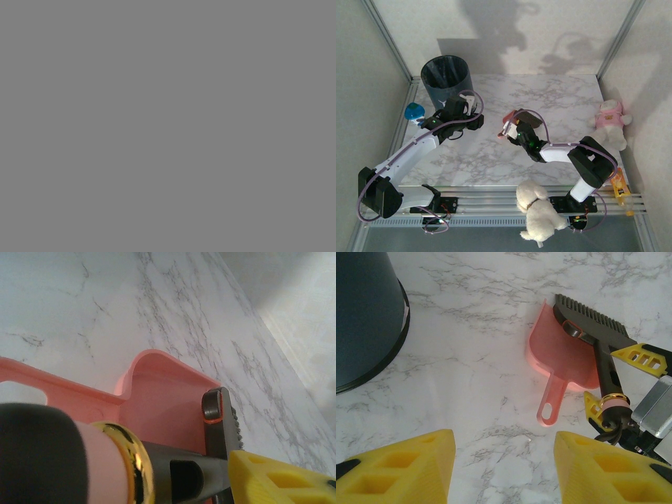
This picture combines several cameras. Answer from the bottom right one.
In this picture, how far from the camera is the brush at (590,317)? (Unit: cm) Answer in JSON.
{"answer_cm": 34.1}
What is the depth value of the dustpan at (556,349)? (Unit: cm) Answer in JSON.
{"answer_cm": 31.4}
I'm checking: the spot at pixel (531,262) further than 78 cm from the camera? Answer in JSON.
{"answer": false}
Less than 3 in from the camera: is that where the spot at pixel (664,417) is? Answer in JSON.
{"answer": false}
